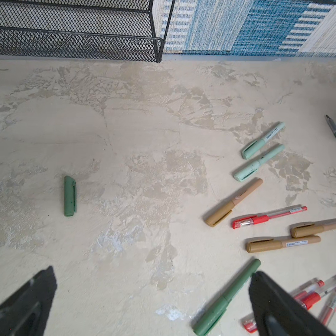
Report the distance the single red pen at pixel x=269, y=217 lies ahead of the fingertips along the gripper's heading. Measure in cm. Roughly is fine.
21
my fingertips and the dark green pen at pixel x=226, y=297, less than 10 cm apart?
no
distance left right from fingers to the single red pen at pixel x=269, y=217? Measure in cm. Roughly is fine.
20 right
